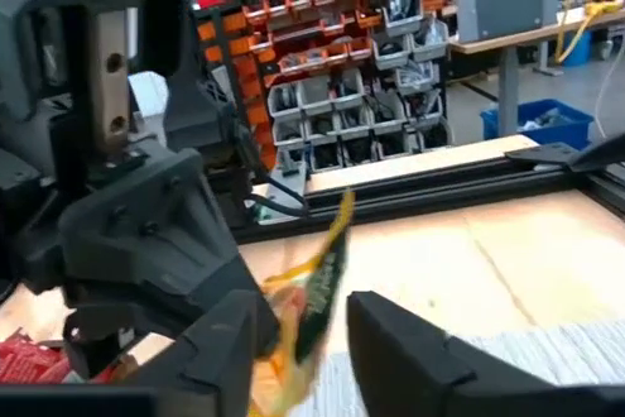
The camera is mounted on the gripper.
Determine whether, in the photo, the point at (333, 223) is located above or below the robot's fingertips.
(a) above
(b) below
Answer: a
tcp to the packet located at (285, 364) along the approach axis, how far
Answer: 0.9cm
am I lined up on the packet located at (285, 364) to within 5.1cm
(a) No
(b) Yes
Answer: b
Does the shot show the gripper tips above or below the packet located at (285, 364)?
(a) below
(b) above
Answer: b
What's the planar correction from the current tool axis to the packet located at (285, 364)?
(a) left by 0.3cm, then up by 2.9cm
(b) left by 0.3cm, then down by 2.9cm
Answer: b
